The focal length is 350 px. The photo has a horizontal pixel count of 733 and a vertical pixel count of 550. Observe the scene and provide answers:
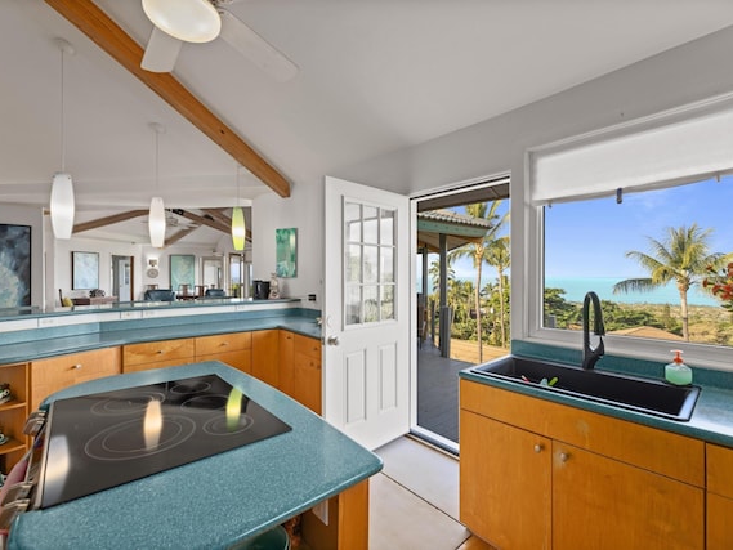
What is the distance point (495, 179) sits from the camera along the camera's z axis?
7.65 feet

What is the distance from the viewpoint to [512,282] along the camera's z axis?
221cm

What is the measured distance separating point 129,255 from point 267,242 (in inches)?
292

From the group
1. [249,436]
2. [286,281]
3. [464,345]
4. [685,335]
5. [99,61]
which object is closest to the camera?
[249,436]

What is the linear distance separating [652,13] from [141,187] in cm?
503

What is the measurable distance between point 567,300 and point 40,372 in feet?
10.3

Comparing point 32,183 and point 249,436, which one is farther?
point 32,183

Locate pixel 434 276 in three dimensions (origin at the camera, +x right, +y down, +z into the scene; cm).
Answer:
(154, 3, 793)

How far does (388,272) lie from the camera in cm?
281

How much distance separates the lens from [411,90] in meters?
2.26

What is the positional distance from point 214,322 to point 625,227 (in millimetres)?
3301

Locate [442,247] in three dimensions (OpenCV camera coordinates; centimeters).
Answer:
(119, -43, 549)

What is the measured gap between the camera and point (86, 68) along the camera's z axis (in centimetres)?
278

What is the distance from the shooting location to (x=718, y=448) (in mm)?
1103

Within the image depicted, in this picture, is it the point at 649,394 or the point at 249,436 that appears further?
the point at 649,394

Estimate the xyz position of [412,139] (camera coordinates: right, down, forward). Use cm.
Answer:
(36, -105, 270)

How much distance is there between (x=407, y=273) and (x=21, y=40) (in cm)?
335

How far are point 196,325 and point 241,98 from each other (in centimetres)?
206

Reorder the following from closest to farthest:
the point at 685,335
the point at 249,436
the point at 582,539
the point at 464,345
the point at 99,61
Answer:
the point at 249,436 < the point at 582,539 < the point at 685,335 < the point at 99,61 < the point at 464,345

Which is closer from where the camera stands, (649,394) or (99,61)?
(649,394)

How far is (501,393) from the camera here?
1632 millimetres

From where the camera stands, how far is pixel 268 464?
80 cm

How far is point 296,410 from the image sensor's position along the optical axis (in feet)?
3.69
